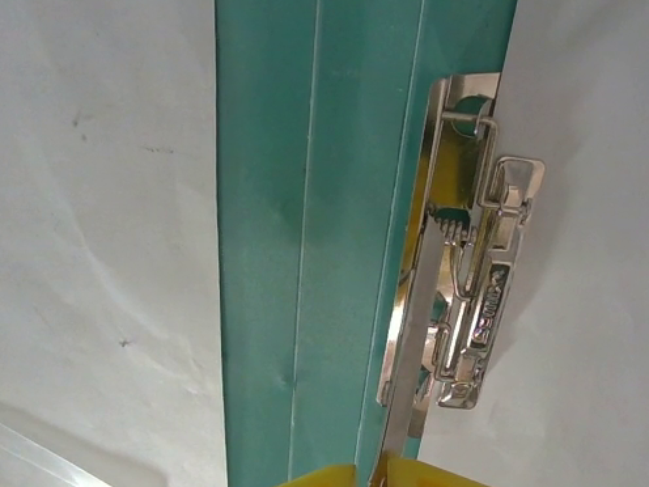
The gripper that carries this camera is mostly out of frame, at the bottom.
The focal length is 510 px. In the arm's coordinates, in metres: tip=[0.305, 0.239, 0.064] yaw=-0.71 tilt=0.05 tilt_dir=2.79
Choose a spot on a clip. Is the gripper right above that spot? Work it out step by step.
Clip: pixel (474, 306)
Spot straight below the gripper: (379, 356)
Gap right in the image ≈ 0.024 m
Gap up in the image ≈ 0.014 m
Image right, in the arm's axes = (cos(yaw), sin(yaw)) = (cos(-0.71), sin(-0.71)) = (0.758, -0.652)
Image up, in the arm's axes = (-sin(yaw), cos(yaw)) = (0.652, 0.758)
Move = gap right × image right + gap up × image up = 0.024 × (0.758, -0.652) + 0.014 × (0.652, 0.758) = (0.027, -0.005) m
Target = tip + move = (0.305, 0.239) + (0.027, -0.005) = (0.332, 0.234) m
Length of the move = √(0.027² + (-0.005)²) = 0.027 m
Lined up (within 0.02 m)? 0.027 ≥ 0.02, so no
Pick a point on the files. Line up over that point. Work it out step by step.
Files: pixel (264, 240)
Spot straight below the gripper: (379, 356)
Gap right in the image ≈ -0.027 m
Gap up in the image ≈ 0.030 m
Image right, in the arm's axes = (cos(yaw), sin(yaw)) = (cos(-0.71), sin(-0.71)) = (0.758, -0.652)
Image up, in the arm's axes = (-sin(yaw), cos(yaw)) = (0.652, 0.758)
Move = gap right × image right + gap up × image up = -0.027 × (0.758, -0.652) + 0.030 × (0.652, 0.758) = (-0.001, 0.040) m
Target = tip + move = (0.305, 0.239) + (-0.001, 0.040) = (0.304, 0.279) m
Length of the move = √((-0.001)² + 0.040²) = 0.040 m
Already lined up (within 0.02 m)? 0.040 ≥ 0.02, so no
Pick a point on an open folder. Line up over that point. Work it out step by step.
Open folder: pixel (295, 240)
Spot straight below the gripper: (379, 356)
Gap right in the image ≈ -0.020 m
Gap up in the image ≈ 0.030 m
Image right, in the arm's axes = (cos(yaw), sin(yaw)) = (cos(-0.71), sin(-0.71)) = (0.758, -0.652)
Image up, in the arm's axes = (-sin(yaw), cos(yaw)) = (0.652, 0.758)
Move = gap right × image right + gap up × image up = -0.020 × (0.758, -0.652) + 0.030 × (0.652, 0.758) = (0.004, 0.036) m
Target = tip + move = (0.305, 0.239) + (0.004, 0.036) = (0.309, 0.275) m
Length of the move = √(0.004² + 0.036²) = 0.036 m
Already lined up (within 0.02 m)? 0.036 ≥ 0.02, so no
